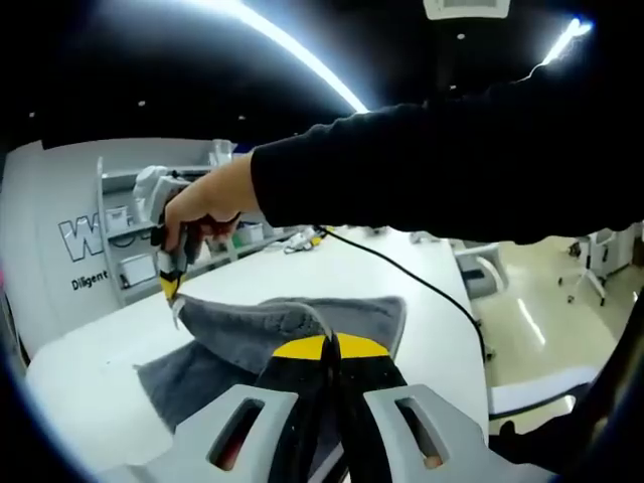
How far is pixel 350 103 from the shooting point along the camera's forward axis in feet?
9.76

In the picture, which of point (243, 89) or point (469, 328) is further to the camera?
point (243, 89)

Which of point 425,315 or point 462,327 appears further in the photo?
point 425,315

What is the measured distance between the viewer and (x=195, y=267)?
2153 millimetres

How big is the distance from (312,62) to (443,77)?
2447 mm

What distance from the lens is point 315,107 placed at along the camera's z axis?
3.38 meters

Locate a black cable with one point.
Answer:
(406, 271)

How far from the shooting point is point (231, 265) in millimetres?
1160

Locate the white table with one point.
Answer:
[91, 372]

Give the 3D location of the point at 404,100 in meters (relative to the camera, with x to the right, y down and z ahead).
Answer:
(1.639, -2.937, 3.555)

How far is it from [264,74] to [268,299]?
2855 mm

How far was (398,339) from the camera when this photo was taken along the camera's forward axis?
23.6 cm

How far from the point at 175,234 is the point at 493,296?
95.4cm

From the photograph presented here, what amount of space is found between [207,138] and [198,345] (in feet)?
12.15

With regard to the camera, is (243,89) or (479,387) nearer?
(479,387)

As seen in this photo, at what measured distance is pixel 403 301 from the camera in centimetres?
32.3

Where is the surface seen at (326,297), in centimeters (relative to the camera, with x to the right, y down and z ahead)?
(0.2, 12.1, 44.7)

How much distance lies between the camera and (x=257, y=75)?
2.04m

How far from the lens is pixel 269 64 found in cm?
192.1

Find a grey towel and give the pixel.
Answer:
[231,347]
